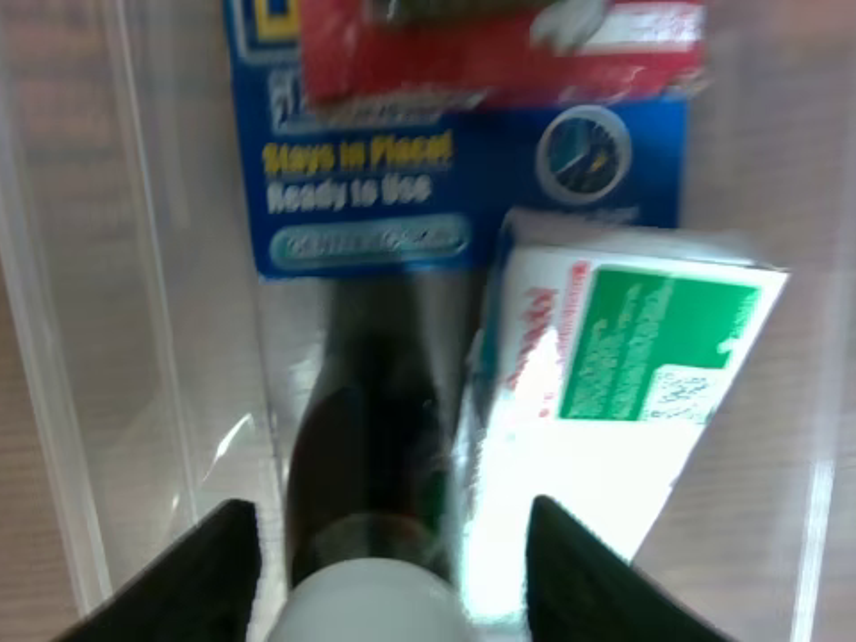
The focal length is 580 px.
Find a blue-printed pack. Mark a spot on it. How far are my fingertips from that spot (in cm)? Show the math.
Where the fingertips would meet: pixel (371, 527), depth: about 9.5 cm
Blue-printed pack: pixel (382, 195), depth: about 13.0 cm
Ahead = object depth - fingertip depth = 13.0 - 9.5 = 3.5 cm
Right of the fingertips: about 0.2 cm
Down from the fingertips: about -6.2 cm
Straight-line distance = sqrt(ahead^2 + right^2 + down^2) = sqrt(3.5^2 + 0.2^2 + (-6.2)^2) = 7.1 cm
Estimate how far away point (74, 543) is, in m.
0.184
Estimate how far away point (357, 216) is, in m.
0.131
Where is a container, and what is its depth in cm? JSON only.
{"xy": [172, 346], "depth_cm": 17.1}
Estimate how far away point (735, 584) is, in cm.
19.5
